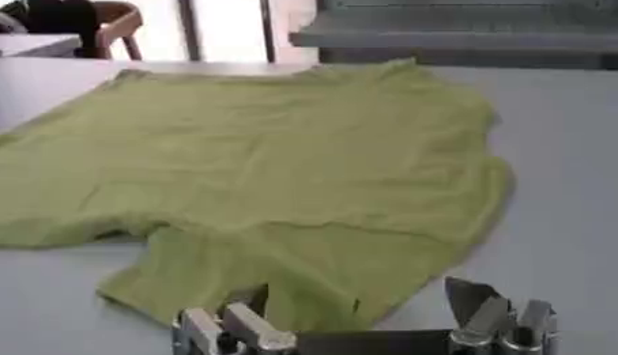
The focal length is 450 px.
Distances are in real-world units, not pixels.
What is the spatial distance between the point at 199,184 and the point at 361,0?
1302mm

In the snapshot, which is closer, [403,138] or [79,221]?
[79,221]

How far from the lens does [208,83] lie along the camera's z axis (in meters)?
0.638

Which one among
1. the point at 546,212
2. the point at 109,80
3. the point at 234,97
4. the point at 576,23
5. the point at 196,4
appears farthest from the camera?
the point at 196,4

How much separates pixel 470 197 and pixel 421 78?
31.3 centimetres

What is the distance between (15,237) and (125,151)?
0.145 metres

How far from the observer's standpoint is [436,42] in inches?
44.63

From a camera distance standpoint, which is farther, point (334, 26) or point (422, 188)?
point (334, 26)

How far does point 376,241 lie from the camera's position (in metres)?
0.280

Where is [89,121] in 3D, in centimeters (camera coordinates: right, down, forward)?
(-24.8, -6.3, 53.8)

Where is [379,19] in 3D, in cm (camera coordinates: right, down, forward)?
(20.7, -46.0, 132.4)

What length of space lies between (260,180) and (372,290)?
0.521 feet

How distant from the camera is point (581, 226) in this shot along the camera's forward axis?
0.914 feet

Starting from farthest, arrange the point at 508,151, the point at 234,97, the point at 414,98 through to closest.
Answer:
the point at 234,97 > the point at 414,98 > the point at 508,151

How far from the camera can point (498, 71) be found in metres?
0.604

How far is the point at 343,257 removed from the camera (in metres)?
0.269

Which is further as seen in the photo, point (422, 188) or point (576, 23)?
point (576, 23)

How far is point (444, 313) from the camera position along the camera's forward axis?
226mm

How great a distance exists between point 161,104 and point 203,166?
21.0 centimetres

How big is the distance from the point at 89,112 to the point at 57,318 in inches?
14.79

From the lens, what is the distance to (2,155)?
463mm

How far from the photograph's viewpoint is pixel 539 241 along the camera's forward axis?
270 millimetres

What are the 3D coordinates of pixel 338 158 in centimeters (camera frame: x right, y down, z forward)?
(2.6, -1.6, 39.6)
